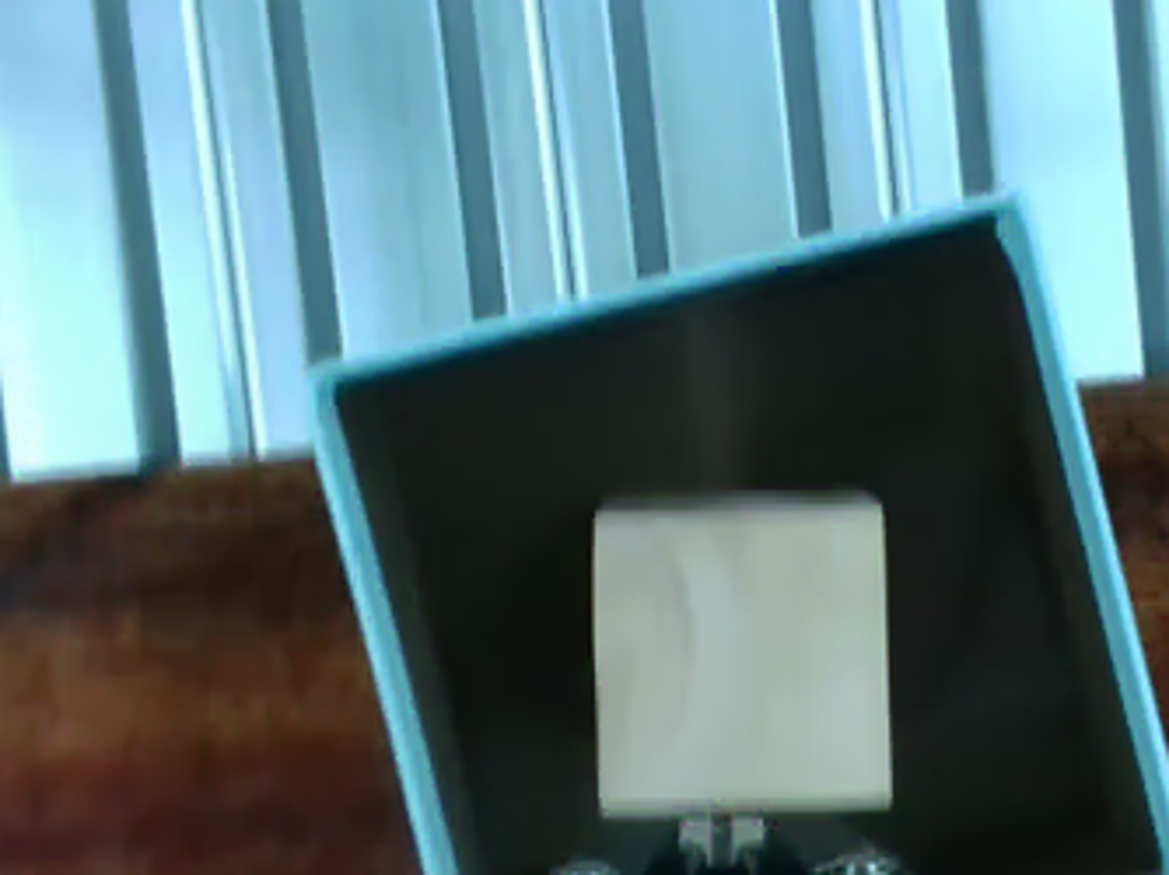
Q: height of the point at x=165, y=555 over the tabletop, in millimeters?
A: 0 millimetres
